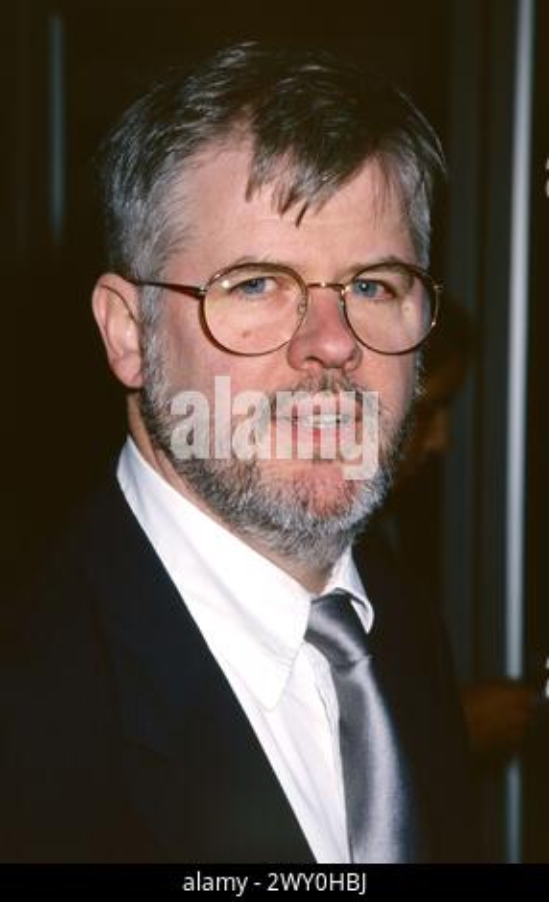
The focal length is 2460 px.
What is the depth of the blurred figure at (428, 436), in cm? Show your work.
Edges: (442, 299), (518, 749)
Real size ≈ 33.3 cm
Size in the image = sqrt((518 - 442)^2 + (749 - 299)^2) = 456 px
Distance from the camera = focal length * real size / size in the image = 2460 * 33.3 / 456 = 179.6 cm
